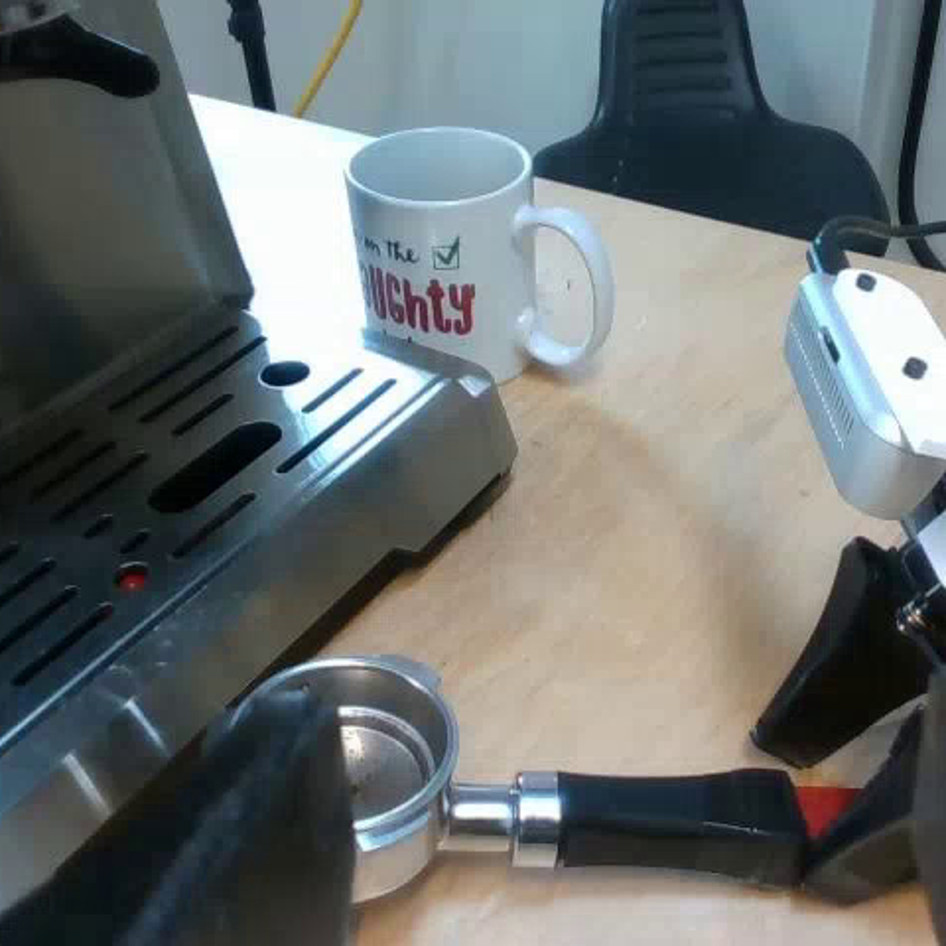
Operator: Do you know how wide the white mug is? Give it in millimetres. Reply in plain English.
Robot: 105 millimeters, roughly.
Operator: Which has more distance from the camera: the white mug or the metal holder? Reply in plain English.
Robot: The white mug is the farther one.
